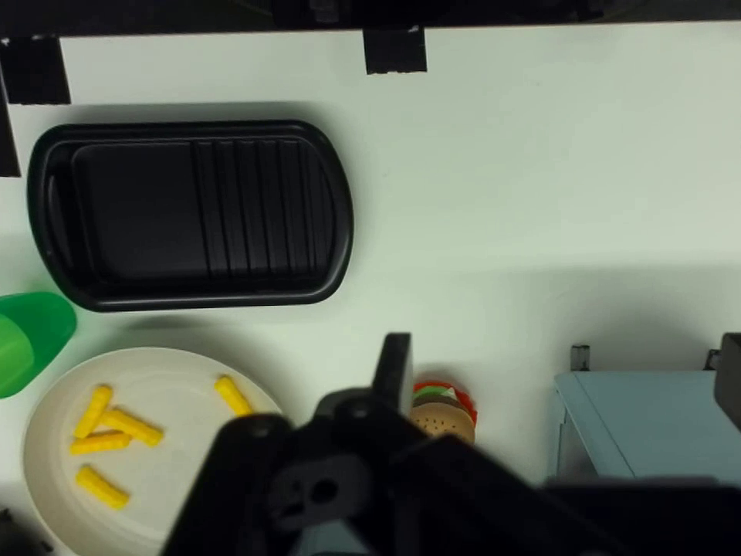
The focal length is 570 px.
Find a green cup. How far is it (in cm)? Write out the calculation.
Pixel: (15, 319)
Endpoints: (16, 294), (16, 392)
Span in pixels = 392 - 294 = 98 px
Real span ≈ 7.8 cm
Depth = focal length × real span / span in pixels = 570 × 7.8 / 98 = 45.4 cm
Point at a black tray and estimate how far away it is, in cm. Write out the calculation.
Pixel: (191, 213)
Endpoints: (31, 219), (352, 213)
Span in pixels = √((352 - 31)² + (219 - 213)²) = 321 px
Real span ≈ 25.5 cm
Depth = focal length × real span / span in pixels = 570 × 25.5 / 321 = 45.3 cm
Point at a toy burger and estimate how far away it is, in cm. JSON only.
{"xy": [441, 414], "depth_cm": 49.2}
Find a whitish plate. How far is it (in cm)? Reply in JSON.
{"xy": [160, 379], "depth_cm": 52.3}
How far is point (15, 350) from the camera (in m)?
0.49
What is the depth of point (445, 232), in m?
0.50
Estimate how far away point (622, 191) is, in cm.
50.2
